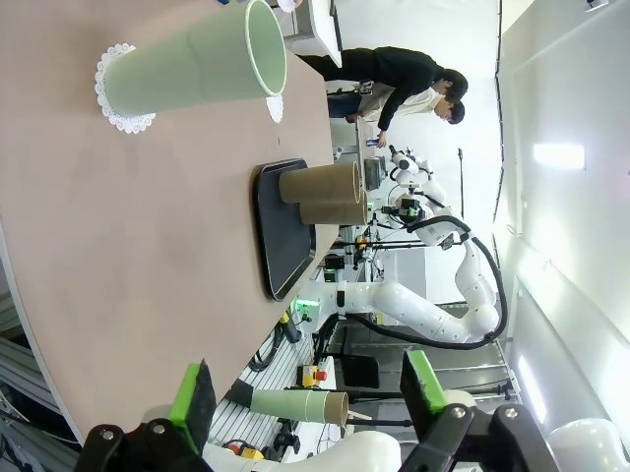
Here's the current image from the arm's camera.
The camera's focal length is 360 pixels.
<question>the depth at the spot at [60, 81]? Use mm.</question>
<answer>227 millimeters.</answer>
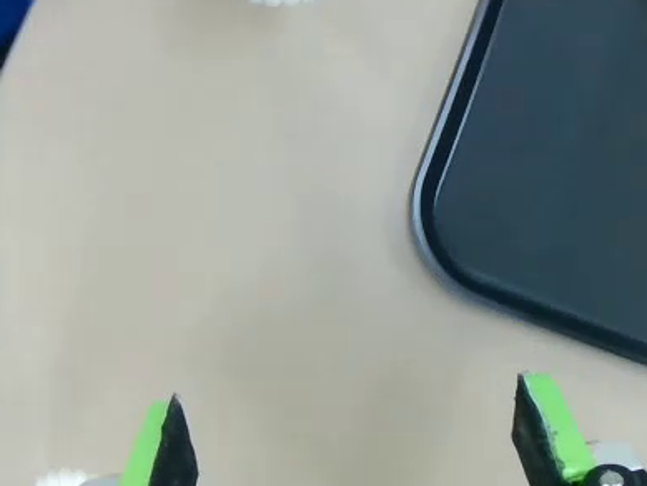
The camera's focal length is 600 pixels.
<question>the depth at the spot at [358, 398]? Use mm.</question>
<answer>353 millimeters.</answer>
